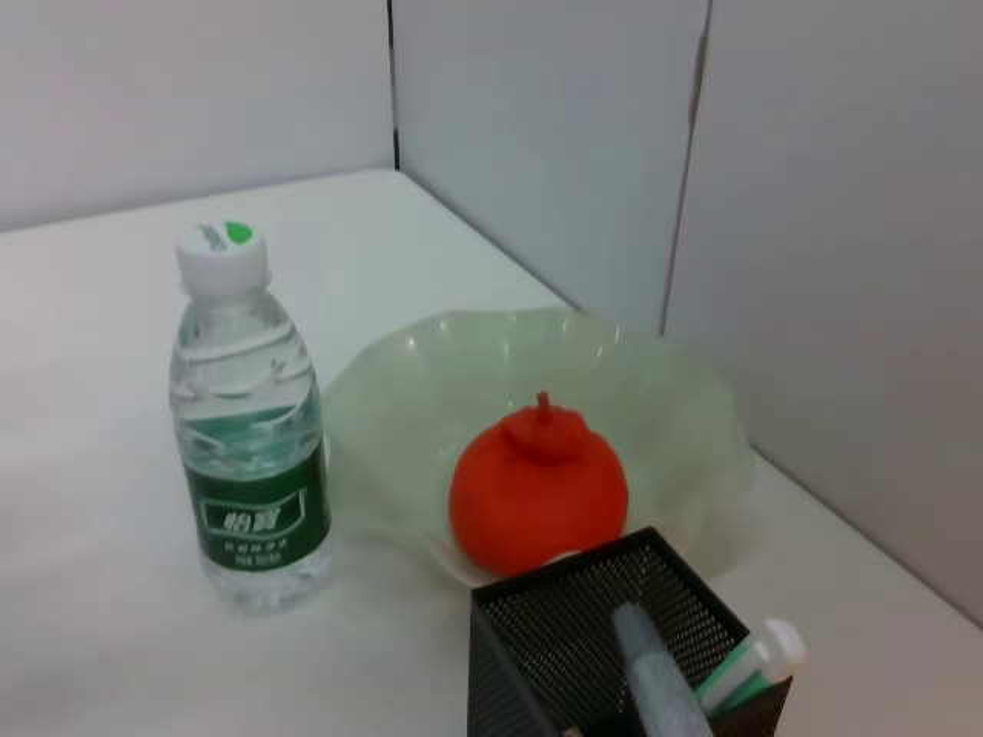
Question: Starting at the pale translucent glue tube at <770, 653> in the picture, which horizontal direction leads toward the bottle at <243, 383>, right or left?
Answer: left

Question: A graduated filter darkens the photo progressively toward its top edge. Which of the pale translucent glue tube or the bottle at <243, 383> gets darkened more?
Answer: the bottle

Question: Which half of the photo should I crop off to remove the pale translucent glue tube, left or right?
Answer: right

